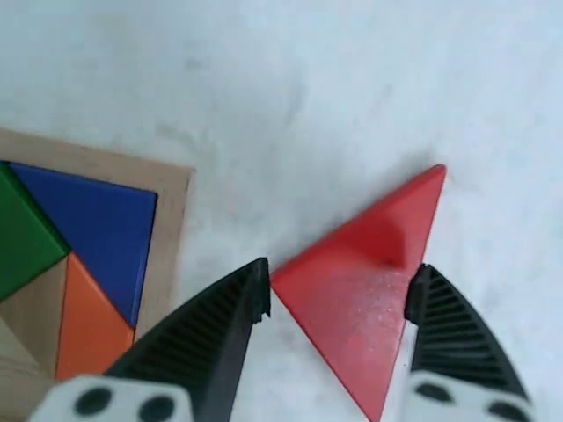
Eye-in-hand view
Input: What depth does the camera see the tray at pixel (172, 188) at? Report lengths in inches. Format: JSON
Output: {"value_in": 4.9}
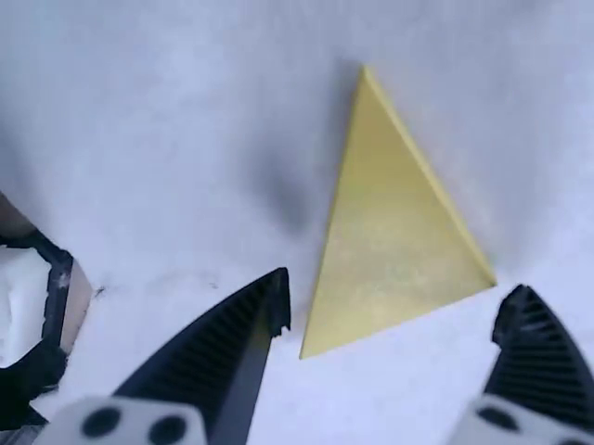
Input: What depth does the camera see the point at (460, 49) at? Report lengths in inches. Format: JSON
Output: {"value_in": 4.1}
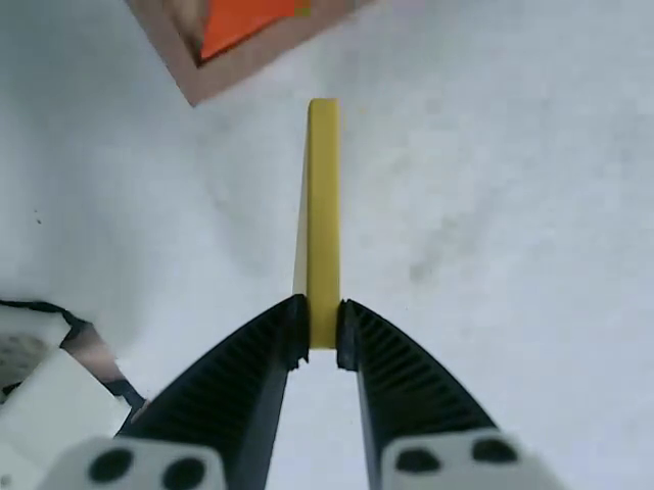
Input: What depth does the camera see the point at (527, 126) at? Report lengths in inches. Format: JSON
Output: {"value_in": 6.4}
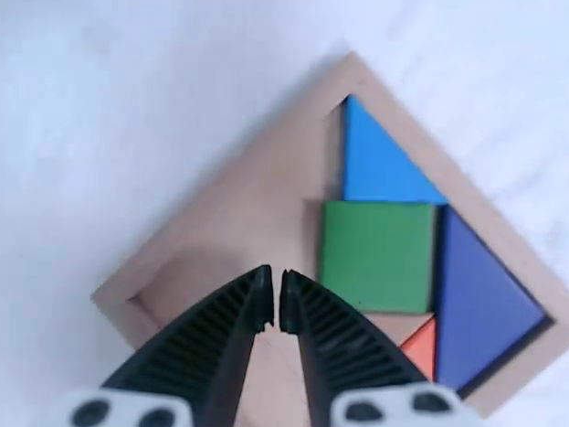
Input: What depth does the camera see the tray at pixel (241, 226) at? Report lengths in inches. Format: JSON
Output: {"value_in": 5.5}
